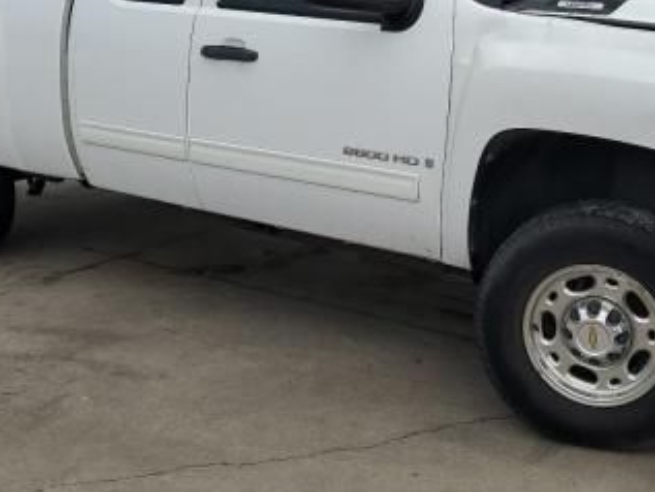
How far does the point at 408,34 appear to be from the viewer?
388cm

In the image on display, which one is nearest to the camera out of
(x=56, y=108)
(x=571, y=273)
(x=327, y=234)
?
(x=571, y=273)

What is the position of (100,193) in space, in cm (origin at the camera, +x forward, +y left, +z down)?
(761, 153, -36)

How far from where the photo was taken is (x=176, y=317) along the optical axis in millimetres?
5152

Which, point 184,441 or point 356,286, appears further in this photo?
point 356,286

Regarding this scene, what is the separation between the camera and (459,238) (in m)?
3.92

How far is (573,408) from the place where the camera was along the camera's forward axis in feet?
12.0

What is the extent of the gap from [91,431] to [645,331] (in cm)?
192

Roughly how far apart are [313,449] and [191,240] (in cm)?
279

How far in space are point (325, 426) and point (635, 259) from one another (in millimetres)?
1270

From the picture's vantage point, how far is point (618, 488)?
3.47 meters

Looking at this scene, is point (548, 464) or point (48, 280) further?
point (48, 280)

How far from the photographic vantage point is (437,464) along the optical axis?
145 inches

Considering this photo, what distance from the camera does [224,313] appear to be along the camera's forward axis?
5.20 metres

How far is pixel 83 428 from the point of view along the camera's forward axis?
4.01 metres

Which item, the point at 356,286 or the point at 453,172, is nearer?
the point at 453,172

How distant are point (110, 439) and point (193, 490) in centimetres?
50

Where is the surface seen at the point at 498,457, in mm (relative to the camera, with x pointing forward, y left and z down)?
(3714, -569, 698)

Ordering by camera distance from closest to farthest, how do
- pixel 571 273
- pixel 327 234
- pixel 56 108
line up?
1. pixel 571 273
2. pixel 327 234
3. pixel 56 108

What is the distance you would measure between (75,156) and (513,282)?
2.41 m

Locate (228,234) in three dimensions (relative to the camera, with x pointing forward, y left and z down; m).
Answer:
(6.50, 0.57, -0.07)

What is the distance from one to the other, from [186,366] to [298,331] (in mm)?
590

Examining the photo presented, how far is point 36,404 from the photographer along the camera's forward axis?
13.9ft
